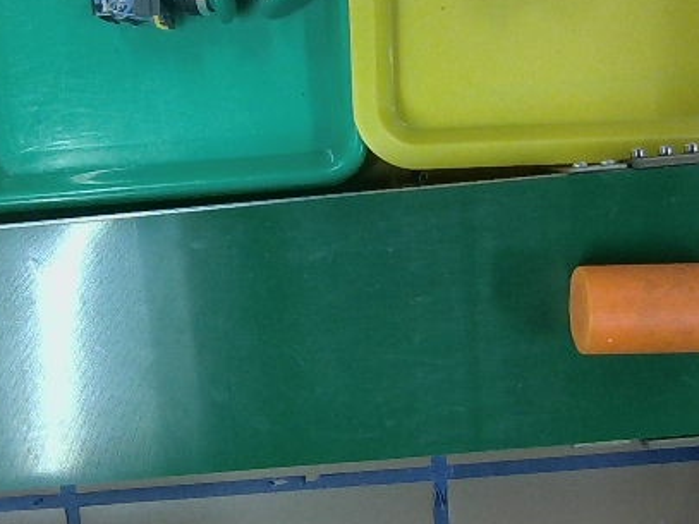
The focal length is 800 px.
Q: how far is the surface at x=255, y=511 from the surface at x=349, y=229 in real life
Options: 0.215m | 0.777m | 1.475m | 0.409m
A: 0.215m
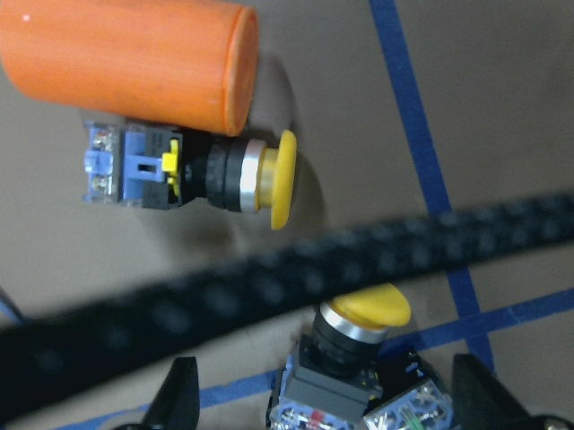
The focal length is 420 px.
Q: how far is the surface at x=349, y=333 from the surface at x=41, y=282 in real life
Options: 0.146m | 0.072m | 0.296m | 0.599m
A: 0.146m
